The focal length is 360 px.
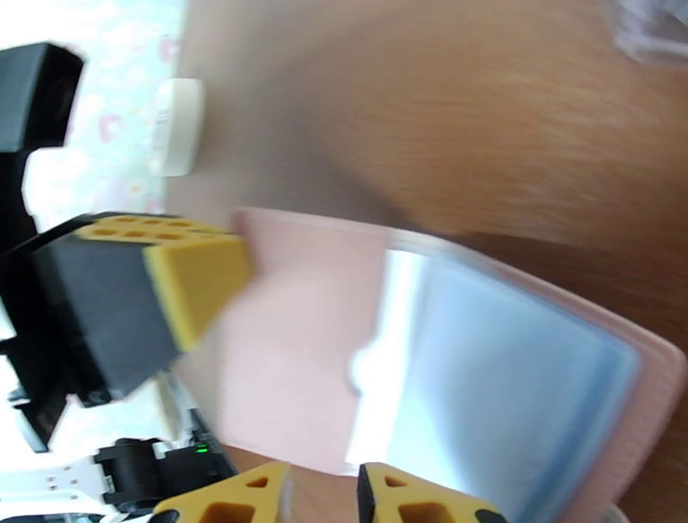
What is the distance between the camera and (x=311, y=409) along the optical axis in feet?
0.44

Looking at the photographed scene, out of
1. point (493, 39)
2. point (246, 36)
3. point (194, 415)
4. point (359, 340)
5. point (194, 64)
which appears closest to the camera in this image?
point (493, 39)

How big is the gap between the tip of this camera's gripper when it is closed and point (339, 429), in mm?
47

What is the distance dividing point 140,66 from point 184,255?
2.022ft

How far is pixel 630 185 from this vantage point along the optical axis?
6.1 cm

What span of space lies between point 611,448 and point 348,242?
103 millimetres

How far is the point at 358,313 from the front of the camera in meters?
0.12

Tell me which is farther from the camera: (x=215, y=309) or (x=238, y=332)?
(x=238, y=332)

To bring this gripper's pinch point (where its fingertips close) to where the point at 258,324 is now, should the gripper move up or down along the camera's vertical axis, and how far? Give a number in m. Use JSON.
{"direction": "up", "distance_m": 0.035}

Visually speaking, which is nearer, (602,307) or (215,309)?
(602,307)

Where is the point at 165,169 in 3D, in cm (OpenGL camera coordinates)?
(-18.4, 12.1, -33.8)

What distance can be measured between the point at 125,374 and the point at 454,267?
0.358ft

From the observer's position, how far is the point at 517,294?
8.7 centimetres

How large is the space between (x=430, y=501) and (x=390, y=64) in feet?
0.46

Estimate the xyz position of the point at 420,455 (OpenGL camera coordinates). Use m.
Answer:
(0.030, -0.063, -0.121)

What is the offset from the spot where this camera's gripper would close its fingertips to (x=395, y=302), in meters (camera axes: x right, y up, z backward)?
(0.016, 0.043, -0.029)

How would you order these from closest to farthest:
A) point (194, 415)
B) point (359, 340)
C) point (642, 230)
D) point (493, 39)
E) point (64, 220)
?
1. point (642, 230)
2. point (493, 39)
3. point (359, 340)
4. point (194, 415)
5. point (64, 220)

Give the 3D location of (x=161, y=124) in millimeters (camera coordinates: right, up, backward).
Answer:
(-206, 185, -351)

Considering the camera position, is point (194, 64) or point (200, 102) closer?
point (200, 102)

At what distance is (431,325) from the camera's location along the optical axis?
0.369 ft

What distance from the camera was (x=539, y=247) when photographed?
0.281ft

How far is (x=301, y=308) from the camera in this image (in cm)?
12.3

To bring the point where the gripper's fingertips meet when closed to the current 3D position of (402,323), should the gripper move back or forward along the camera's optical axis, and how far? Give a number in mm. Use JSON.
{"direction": "forward", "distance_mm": 30}

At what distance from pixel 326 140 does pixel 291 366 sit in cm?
9.8

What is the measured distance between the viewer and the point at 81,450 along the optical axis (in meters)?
0.52

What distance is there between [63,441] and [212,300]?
0.71 metres

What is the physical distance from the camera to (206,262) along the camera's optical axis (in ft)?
0.34
